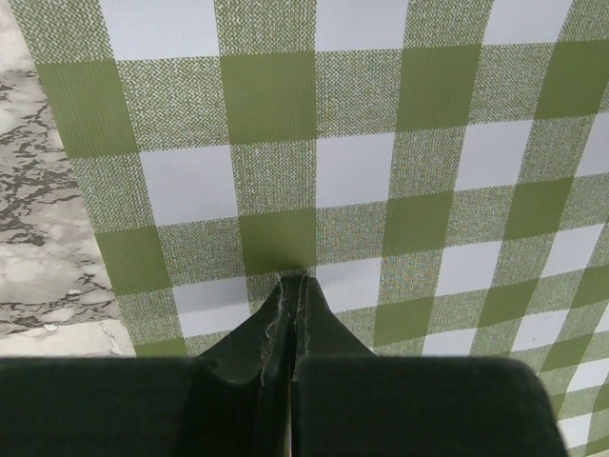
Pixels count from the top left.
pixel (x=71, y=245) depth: 128 mm
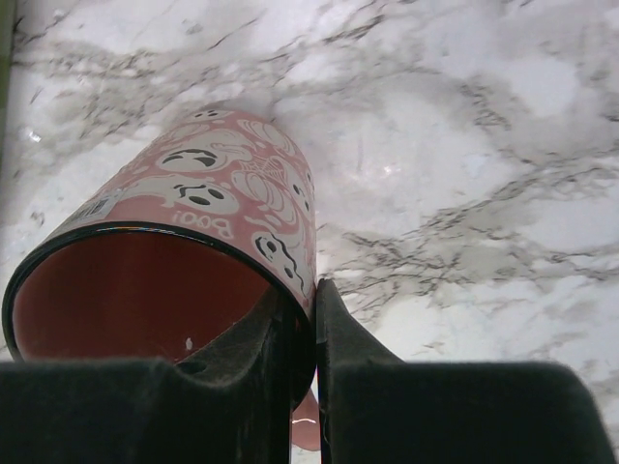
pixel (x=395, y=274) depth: 269 mm
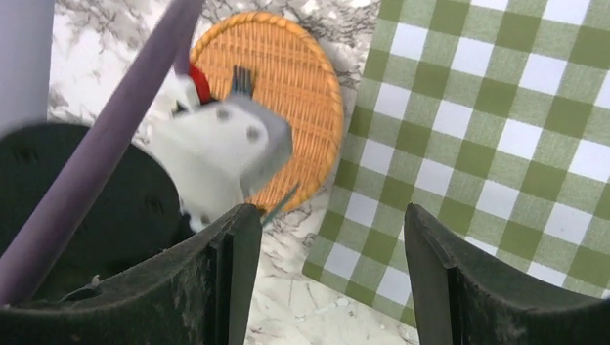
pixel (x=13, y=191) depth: 123 mm
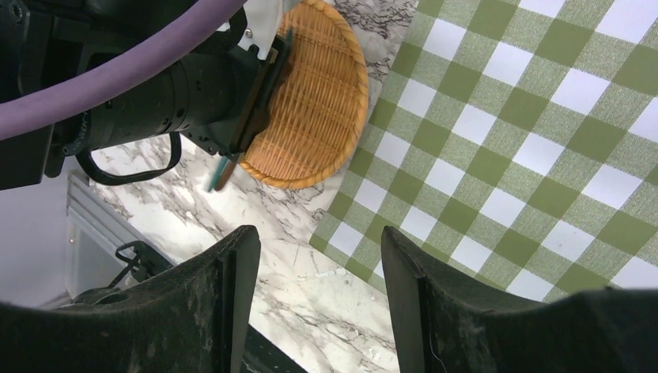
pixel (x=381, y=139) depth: 305 mm
